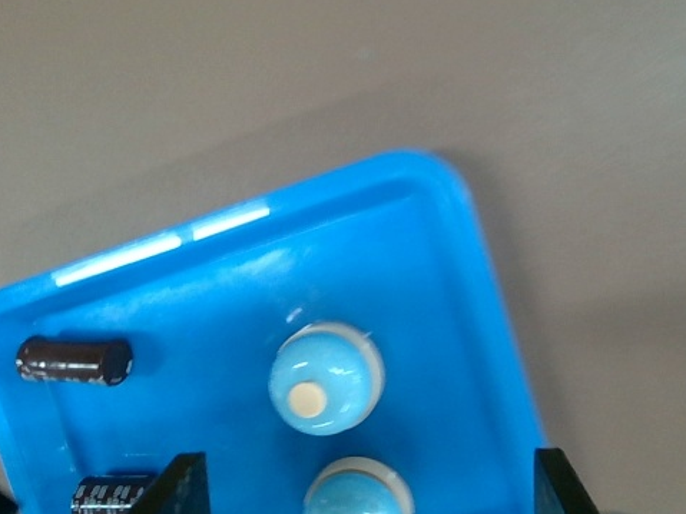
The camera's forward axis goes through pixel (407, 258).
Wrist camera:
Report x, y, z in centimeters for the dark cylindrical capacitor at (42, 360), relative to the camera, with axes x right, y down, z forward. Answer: (-22.4, 6.2, 33.7)
